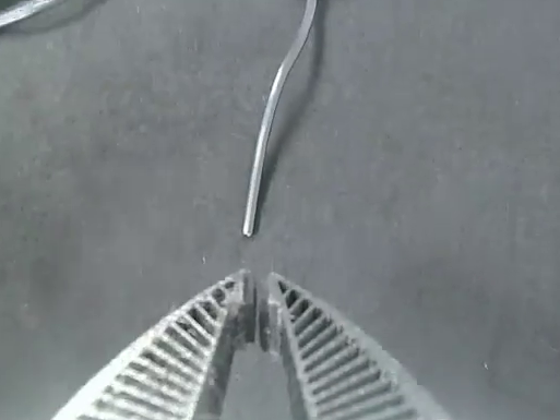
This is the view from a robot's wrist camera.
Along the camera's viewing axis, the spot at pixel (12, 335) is 20.9 cm out.
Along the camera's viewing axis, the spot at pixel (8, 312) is 21.2 cm out.
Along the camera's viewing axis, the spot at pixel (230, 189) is 22.5 cm out.
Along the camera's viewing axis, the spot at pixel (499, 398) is 19.6 cm out.
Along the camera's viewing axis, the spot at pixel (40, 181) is 22.8 cm out.
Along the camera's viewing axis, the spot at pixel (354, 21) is 24.7 cm out.
